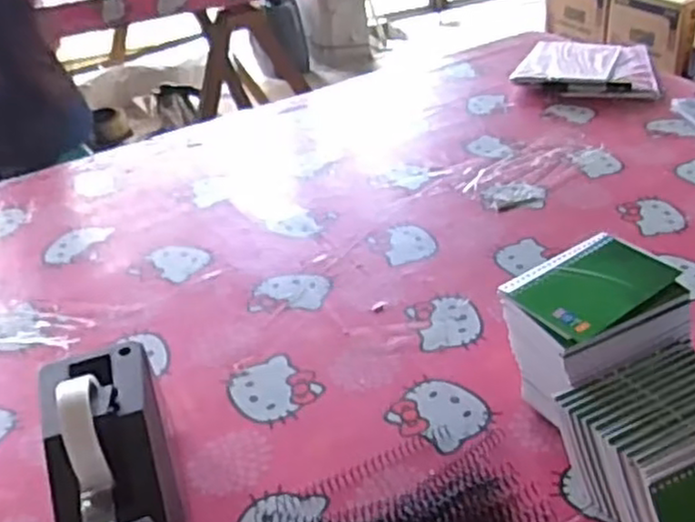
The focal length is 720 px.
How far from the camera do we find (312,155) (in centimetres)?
104.5

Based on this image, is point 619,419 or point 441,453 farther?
point 441,453

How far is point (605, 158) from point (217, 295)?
0.55 metres

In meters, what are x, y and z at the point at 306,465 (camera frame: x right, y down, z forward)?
(-0.032, 0.165, 0.585)

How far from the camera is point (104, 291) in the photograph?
0.82 meters

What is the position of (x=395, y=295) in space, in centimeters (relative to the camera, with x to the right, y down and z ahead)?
(5.2, 3.6, 75.6)

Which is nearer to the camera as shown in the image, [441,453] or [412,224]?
[441,453]

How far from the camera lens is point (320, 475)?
57.6cm

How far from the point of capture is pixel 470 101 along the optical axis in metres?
1.16

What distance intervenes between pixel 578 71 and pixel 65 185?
31.79 inches

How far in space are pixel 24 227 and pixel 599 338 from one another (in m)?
0.74

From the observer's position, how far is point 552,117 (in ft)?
3.58

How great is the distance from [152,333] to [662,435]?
494 millimetres

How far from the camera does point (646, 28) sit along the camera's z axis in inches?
85.67

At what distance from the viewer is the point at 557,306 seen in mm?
549

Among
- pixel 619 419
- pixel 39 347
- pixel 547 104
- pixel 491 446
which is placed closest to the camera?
pixel 619 419

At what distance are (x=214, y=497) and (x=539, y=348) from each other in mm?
277

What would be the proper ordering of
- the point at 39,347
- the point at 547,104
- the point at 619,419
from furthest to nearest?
the point at 547,104
the point at 39,347
the point at 619,419

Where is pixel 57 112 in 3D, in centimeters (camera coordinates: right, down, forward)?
(-63.1, -32.5, 172.5)

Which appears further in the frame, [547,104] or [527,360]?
[547,104]

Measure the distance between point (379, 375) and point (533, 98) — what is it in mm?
664

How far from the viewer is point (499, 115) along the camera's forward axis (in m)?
1.11

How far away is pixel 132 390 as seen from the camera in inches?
21.55
